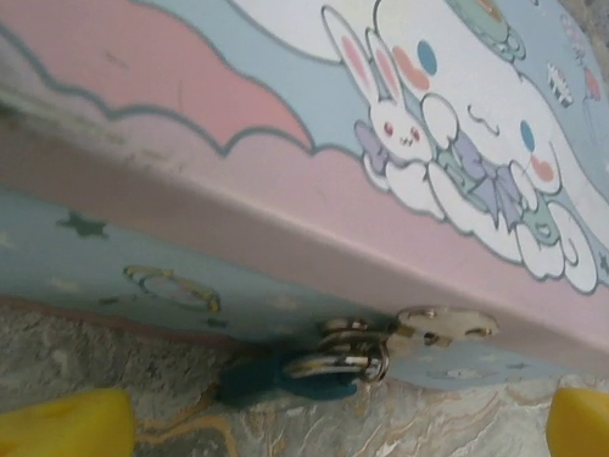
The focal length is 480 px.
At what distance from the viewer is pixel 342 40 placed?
0.076 metres

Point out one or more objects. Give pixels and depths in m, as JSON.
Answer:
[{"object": "padlock", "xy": [284, 382], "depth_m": 0.104}]

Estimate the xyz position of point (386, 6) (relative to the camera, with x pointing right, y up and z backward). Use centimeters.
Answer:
(1.5, 4.1, -8.7)

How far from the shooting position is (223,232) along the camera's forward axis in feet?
0.207

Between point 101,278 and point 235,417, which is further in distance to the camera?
point 235,417

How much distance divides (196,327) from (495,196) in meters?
0.068

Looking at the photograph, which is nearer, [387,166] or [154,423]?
[387,166]

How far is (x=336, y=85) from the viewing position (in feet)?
0.235

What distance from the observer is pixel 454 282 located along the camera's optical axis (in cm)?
7.4

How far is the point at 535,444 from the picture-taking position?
7.67 inches

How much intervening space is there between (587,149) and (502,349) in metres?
0.065

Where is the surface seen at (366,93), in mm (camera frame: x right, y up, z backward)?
(10, 21, -75)

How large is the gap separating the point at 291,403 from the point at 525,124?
0.310ft

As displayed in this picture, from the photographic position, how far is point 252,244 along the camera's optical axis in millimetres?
65

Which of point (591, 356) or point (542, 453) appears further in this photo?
point (542, 453)

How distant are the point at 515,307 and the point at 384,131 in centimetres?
3.9

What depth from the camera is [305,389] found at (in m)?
0.104

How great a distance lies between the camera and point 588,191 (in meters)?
0.118
